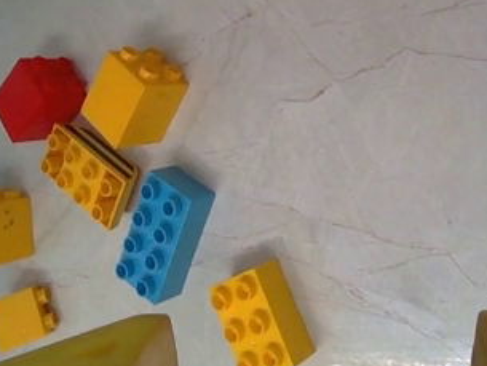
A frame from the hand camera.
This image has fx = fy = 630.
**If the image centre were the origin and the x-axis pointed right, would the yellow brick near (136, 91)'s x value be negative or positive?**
Negative.

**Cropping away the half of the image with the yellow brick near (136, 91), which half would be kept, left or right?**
Right.

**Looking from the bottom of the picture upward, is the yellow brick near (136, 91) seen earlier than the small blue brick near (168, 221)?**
No.

